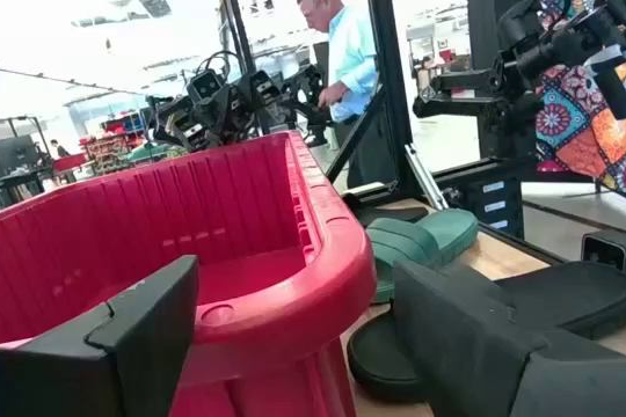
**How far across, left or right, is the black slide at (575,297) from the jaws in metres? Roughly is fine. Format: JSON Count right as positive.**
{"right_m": 0.28}

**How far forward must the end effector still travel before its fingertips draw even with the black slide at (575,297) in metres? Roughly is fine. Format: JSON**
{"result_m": 0.20}

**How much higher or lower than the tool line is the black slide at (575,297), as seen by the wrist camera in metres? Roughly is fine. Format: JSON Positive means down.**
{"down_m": 0.14}

